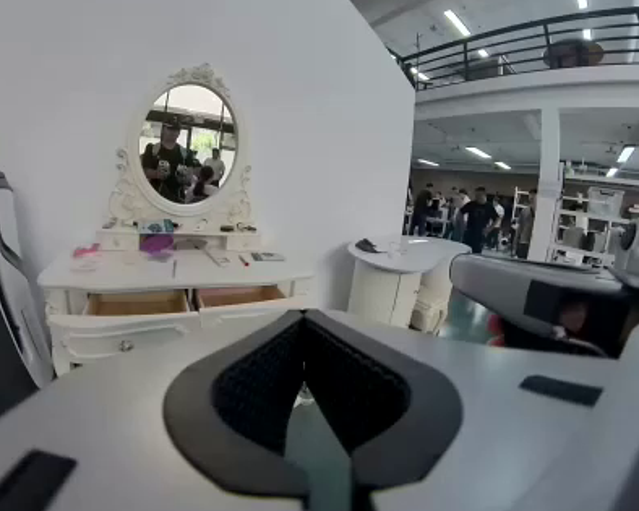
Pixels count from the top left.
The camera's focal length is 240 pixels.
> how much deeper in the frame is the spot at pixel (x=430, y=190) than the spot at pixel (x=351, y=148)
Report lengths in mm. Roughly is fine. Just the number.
3211
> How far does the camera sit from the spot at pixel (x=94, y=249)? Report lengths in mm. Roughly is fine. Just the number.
705
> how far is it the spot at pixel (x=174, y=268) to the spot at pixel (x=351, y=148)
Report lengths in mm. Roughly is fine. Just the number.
1225
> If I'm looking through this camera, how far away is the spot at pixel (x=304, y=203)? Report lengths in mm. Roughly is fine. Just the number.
1366
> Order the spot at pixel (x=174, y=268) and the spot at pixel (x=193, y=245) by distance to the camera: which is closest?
spot at pixel (x=174, y=268)
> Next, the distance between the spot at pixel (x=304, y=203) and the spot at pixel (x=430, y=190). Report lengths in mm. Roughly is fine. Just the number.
4176
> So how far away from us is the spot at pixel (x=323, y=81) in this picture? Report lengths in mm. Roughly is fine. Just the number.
1182
